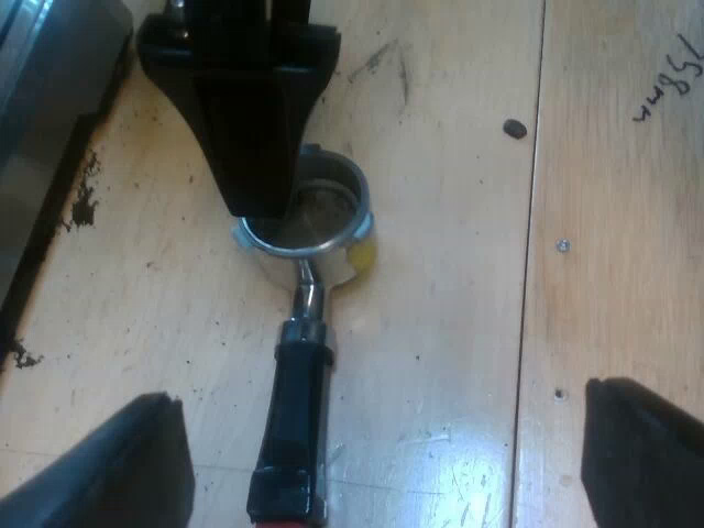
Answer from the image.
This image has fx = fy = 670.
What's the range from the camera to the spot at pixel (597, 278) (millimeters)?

~305mm.

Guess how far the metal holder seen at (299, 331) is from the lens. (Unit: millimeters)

~284mm.

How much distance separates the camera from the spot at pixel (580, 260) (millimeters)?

~310mm.

